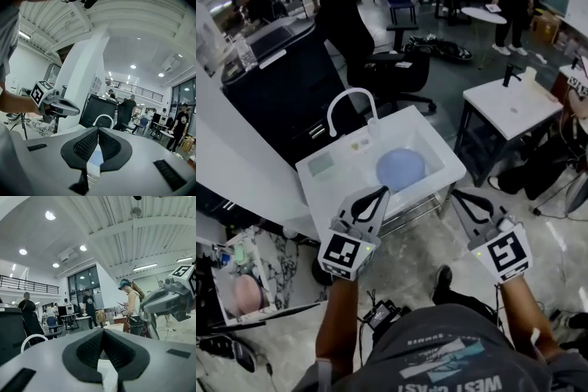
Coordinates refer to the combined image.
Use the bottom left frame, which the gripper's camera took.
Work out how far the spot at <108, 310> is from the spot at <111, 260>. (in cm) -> 310.4 centimetres.
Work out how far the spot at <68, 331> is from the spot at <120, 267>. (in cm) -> 378.0 centimetres.
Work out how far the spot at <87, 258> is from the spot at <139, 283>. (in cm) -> 428.9 centimetres.
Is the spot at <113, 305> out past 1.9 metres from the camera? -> Yes.
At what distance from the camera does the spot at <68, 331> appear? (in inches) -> 117.8 inches.
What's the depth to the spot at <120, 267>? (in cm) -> 311.1 centimetres.
